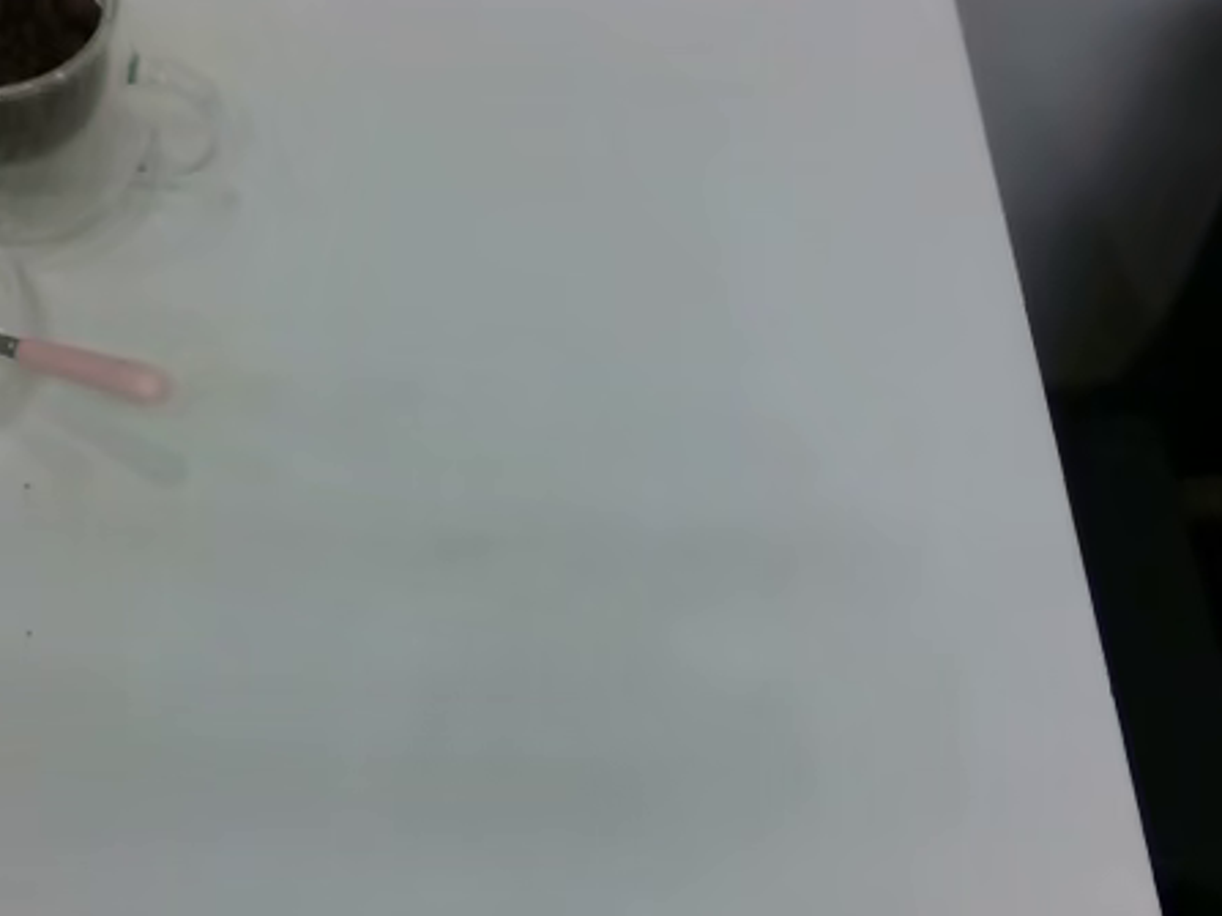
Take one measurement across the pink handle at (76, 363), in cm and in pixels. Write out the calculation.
Physical size ≈ 5.1 cm
Opposite edges: (20, 347), (167, 391)
Size in the image = √((167 − 20)² + (391 − 347)²) = 153 px
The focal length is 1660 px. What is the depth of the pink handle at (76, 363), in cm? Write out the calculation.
Depth = focal length × physical size ÷ size in the image = 1660 × 5.1 ÷ 153 = 55.3 cm
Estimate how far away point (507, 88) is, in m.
0.63
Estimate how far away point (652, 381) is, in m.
0.57
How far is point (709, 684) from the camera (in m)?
0.52
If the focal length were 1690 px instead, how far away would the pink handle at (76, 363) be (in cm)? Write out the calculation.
Depth = focal length × physical size ÷ size in the image = 1690 × 5.1 ÷ 153 = 56.3 cm
